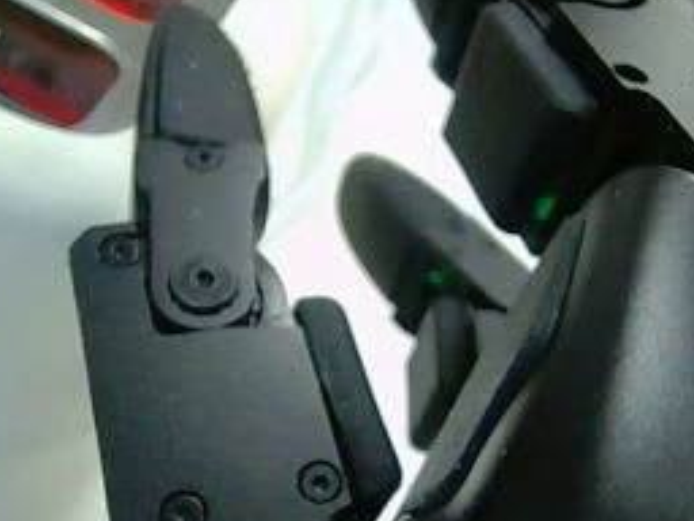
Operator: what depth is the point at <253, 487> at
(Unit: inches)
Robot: Approximately 2.9 in.
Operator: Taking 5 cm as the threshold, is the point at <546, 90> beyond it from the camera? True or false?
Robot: true
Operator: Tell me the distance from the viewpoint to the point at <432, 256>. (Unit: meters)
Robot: 0.135 m or so.
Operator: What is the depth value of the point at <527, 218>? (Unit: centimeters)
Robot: Looks like 10.7 cm.
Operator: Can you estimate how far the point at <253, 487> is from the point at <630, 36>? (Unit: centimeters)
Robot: Somewhere around 7.1 cm.
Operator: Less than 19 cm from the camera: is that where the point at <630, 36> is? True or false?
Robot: true
